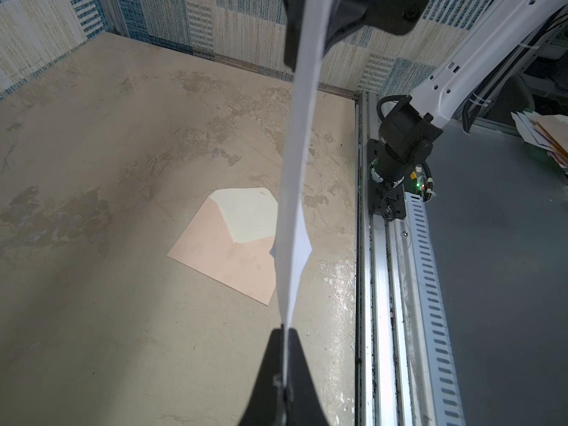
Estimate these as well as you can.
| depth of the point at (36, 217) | 34.7 cm. |
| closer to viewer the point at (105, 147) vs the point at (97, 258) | The point at (97, 258). |
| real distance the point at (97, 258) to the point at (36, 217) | 11.5 cm. |
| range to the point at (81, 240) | 34.1 cm. |
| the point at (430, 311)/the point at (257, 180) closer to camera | The point at (430, 311). |
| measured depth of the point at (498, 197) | 52.5 cm. |
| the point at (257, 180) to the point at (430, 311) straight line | 34.7 cm. |
